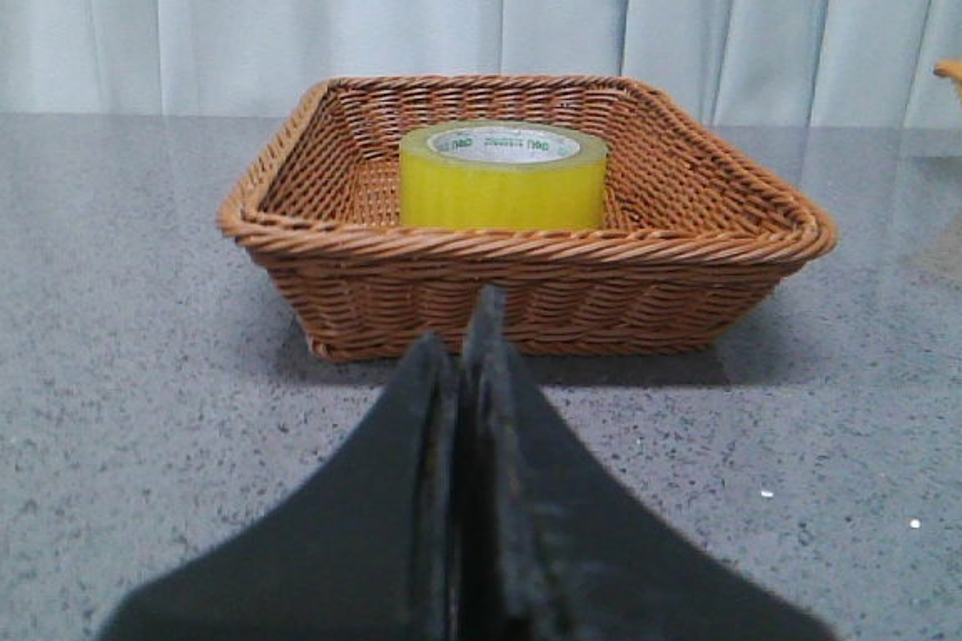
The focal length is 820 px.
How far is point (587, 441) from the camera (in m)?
0.290
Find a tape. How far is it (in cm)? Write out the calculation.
Pixel: (501, 177)
Edge pixels: (399, 176), (605, 176)
Apparent size = 605 - 399 = 206 px
Actual size ≈ 10.6 cm
Depth = focal length × actual size / apparent size = 820 × 10.6 / 206 = 42.2 cm
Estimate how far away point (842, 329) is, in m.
0.383
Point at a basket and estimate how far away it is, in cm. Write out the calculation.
Pixel: (526, 287)
Edge pixels: (219, 222), (818, 207)
Apparent size = √((818 - 219)² + (222 - 207)²) = 599 px
Actual size ≈ 23.8 cm
Depth = focal length × actual size / apparent size = 820 × 23.8 / 599 = 32.6 cm
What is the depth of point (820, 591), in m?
0.227
